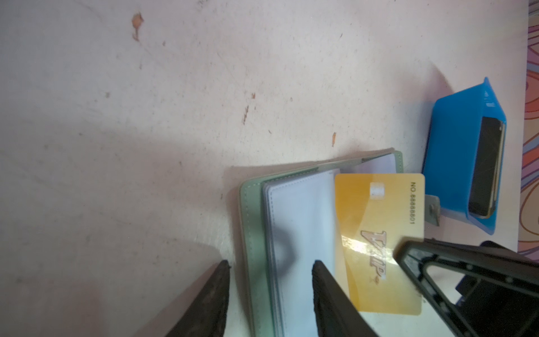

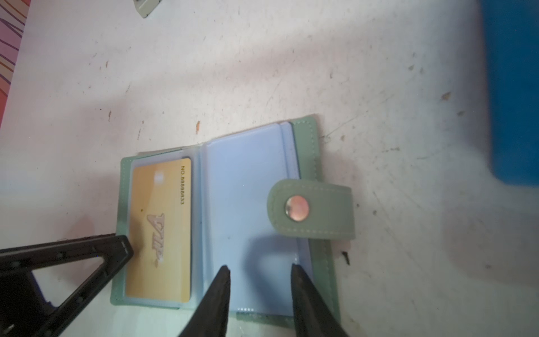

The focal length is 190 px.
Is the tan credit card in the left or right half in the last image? left
